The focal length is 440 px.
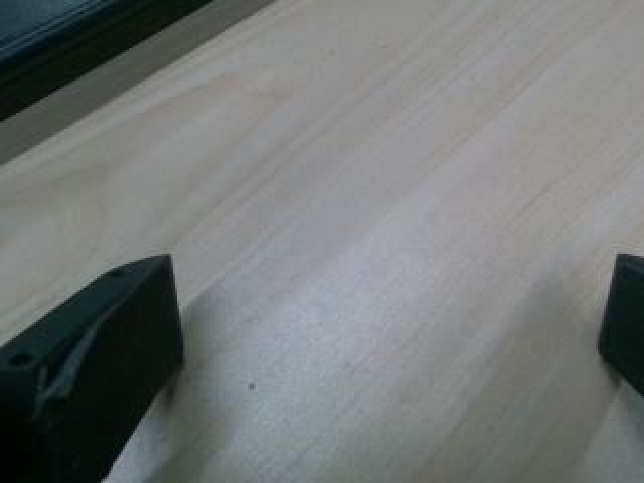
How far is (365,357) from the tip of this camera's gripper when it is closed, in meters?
0.026

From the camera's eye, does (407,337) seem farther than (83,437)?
Yes

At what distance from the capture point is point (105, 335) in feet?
0.233

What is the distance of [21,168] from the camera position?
0.527ft

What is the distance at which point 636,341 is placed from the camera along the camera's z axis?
79mm

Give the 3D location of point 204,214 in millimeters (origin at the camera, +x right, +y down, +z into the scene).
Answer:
(-38, -9, 144)

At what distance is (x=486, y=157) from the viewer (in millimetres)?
146

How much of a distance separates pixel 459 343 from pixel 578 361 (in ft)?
0.105

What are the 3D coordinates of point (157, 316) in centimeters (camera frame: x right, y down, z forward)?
(-3.2, 1.5, 8.8)

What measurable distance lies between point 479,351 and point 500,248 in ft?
0.107

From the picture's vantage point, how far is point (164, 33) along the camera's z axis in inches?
7.42

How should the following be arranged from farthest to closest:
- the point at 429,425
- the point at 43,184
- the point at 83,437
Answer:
the point at 43,184 → the point at 429,425 → the point at 83,437

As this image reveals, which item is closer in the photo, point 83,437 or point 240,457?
point 83,437

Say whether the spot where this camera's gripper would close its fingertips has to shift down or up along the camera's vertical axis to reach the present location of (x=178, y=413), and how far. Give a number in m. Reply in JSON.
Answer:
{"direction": "down", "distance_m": 0.032}

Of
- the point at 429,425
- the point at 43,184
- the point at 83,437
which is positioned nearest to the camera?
the point at 83,437

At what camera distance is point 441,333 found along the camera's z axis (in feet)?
0.397

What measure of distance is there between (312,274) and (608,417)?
8.8 centimetres

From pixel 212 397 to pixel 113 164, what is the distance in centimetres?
9.1

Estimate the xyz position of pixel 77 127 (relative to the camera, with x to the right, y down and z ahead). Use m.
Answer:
(-0.091, -0.043, 0.168)

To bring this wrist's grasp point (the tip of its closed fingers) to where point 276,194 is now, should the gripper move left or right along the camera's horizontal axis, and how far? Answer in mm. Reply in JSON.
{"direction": "left", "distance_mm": 31}

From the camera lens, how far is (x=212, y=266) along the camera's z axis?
0.135 m

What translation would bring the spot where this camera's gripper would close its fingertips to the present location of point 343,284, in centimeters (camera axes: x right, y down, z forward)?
(-1.0, 0.5, 1.7)

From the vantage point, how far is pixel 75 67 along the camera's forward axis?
0.587ft

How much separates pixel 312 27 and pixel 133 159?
91 mm

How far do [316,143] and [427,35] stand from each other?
0.071m

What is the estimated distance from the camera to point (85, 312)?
2.77 inches
